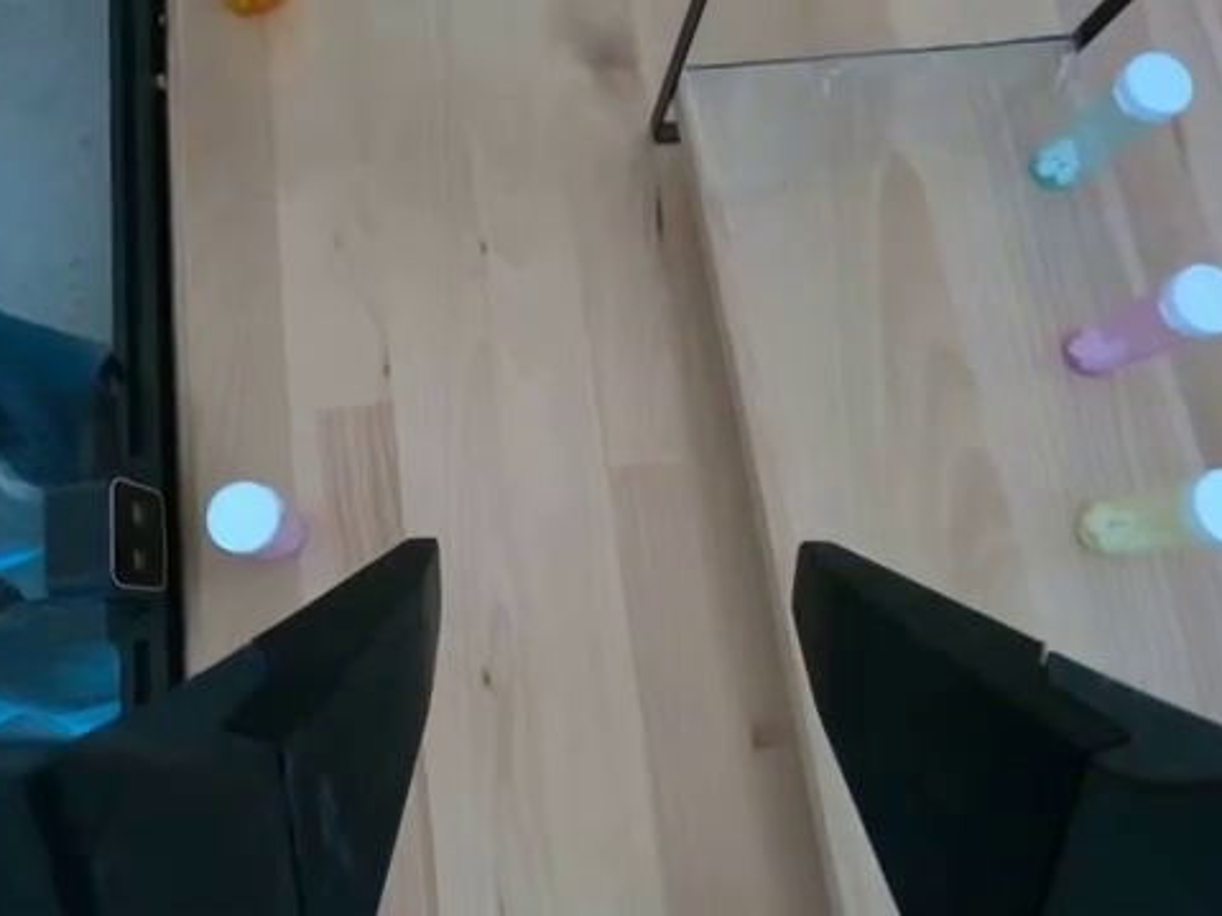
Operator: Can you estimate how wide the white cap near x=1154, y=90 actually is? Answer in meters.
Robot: 0.03m or so.
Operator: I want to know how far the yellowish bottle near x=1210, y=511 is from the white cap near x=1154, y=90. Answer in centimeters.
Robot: About 17cm apart.
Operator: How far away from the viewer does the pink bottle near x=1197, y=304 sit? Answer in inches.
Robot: I'd estimate 12in.
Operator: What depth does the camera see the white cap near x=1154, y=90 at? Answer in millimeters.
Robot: 320mm.
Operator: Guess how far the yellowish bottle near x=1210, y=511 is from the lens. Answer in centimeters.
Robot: It's roughly 28cm from the lens.
